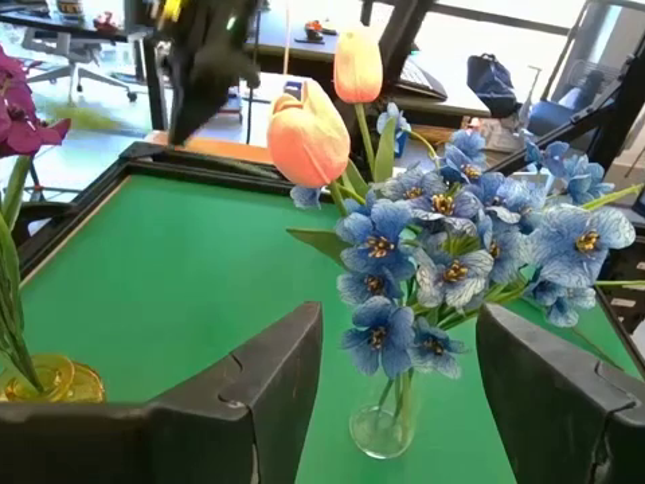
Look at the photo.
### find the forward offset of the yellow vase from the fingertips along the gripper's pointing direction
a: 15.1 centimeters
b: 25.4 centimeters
a

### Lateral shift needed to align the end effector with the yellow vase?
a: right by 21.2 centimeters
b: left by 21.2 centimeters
b

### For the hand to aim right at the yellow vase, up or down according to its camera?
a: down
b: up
a

